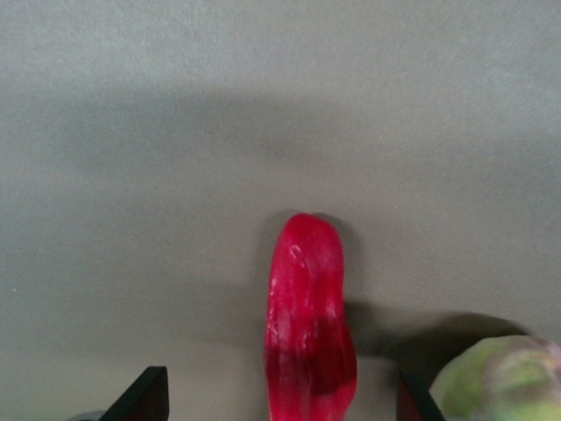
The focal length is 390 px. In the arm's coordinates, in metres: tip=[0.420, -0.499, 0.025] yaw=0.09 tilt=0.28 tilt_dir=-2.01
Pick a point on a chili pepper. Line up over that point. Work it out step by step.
Chili pepper: at (307, 345)
Going straight down, the gripper lands at: (283, 392)
Gap right in the picture ≈ 0.010 m
Gap up in the picture ≈ 0.022 m
Picture right, in the arm's axes = (cos(yaw), sin(yaw)) = (cos(0.09), sin(0.09)) = (0.996, 0.090)
Picture up, in the arm's axes = (-sin(yaw), cos(yaw)) = (-0.090, 0.996)
Move = gap right * picture right + gap up * picture up = 0.010 * (0.996, 0.090) + 0.022 * (-0.090, 0.996) = (0.008, 0.023) m
New position = tip + move = (0.420, -0.499) + (0.008, 0.023) = (0.428, -0.476) m
Distance to move = sqrt(0.008^2 + 0.023^2) = 0.024 m
Lined up before moving (within 0.02 m)? 0.024 >= 0.02, so no
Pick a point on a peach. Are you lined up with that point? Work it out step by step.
Peach: at (526, 396)
Going straight down, the gripper lands at: (283, 392)
Gap right in the picture ≈ 0.088 m
Gap up in the picture ≈ 0.019 m
Picture right, in the arm's axes = (cos(yaw), sin(yaw)) = (cos(0.09), sin(0.09)) = (0.996, 0.090)
Picture up, in the arm's axes = (-sin(yaw), cos(yaw)) = (-0.090, 0.996)
Move = gap right * picture right + gap up * picture up = 0.088 * (0.996, 0.090) + 0.019 * (-0.090, 0.996) = (0.086, 0.027) m
New position = tip + move = (0.420, -0.499) + (0.086, 0.027) = (0.506, -0.472) m
Distance to move = sqrt(0.086^2 + 0.027^2) = 0.090 m
Lined up (within 0.02 m)? 0.090 >= 0.02, so no
